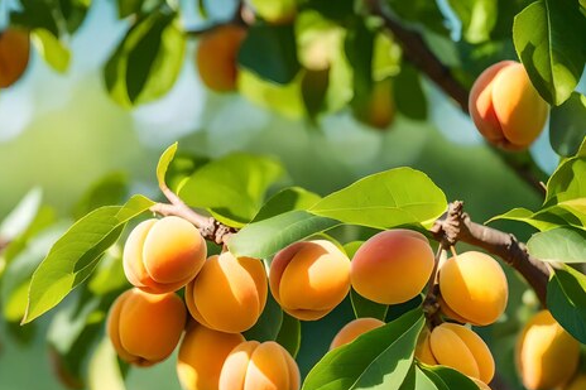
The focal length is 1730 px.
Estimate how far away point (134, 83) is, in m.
1.324
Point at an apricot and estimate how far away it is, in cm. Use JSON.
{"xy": [507, 106], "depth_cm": 100.6}
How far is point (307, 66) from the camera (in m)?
1.425
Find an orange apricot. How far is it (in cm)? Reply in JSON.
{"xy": [392, 266], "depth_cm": 88.6}
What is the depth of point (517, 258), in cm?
94.8
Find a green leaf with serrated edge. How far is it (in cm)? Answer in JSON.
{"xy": [356, 381], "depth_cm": 88.0}
